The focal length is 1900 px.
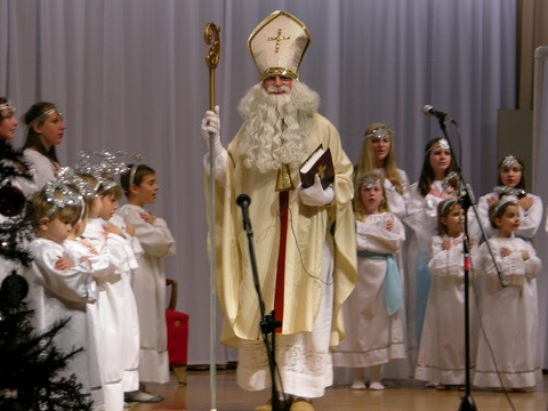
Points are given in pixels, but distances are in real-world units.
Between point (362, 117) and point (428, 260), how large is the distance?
11.7 ft

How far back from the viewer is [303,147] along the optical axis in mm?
12173

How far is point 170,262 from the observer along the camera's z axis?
57.6 ft

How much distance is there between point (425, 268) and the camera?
15.3 metres

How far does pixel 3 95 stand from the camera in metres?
16.8

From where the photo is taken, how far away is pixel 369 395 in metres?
14.1

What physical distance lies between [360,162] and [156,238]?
103 inches

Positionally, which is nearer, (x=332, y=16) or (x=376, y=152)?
(x=376, y=152)

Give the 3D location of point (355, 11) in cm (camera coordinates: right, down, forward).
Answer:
(79, -188, 1849)

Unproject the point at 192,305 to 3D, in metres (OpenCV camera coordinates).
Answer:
(-0.75, 0.92, 17.59)

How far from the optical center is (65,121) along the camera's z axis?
17.2 metres

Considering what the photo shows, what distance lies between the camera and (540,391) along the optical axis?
1470cm

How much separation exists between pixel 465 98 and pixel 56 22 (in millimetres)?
4166

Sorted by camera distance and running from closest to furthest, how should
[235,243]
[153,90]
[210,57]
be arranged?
[210,57] → [235,243] → [153,90]

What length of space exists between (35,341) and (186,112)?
11924 millimetres

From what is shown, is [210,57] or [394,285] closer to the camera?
[210,57]

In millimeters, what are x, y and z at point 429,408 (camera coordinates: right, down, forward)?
(1062, 1381, 12970)

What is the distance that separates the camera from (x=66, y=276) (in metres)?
9.52

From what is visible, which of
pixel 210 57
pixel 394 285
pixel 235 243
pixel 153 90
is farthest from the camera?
pixel 153 90

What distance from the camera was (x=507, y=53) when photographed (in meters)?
19.0

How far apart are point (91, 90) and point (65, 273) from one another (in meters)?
7.98

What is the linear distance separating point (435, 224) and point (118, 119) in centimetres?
371

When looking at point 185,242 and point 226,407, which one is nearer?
point 226,407
